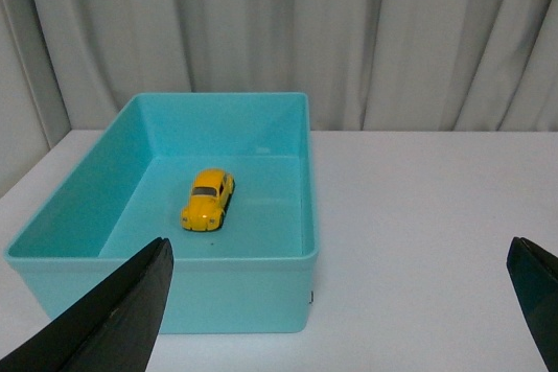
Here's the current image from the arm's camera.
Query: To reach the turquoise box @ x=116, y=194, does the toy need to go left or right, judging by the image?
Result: left
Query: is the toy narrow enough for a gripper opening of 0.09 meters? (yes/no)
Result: yes
